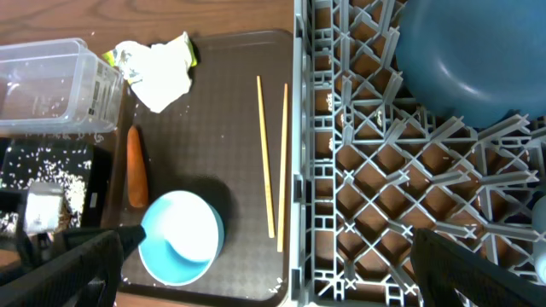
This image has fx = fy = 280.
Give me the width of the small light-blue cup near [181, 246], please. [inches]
The estimated width of the small light-blue cup near [181, 246] is 4.6 in.
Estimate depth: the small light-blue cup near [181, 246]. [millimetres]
The small light-blue cup near [181, 246] has a depth from the camera of 407 mm.
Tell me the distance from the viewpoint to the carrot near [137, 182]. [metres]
The camera sees the carrot near [137, 182] at a depth of 0.424 m.
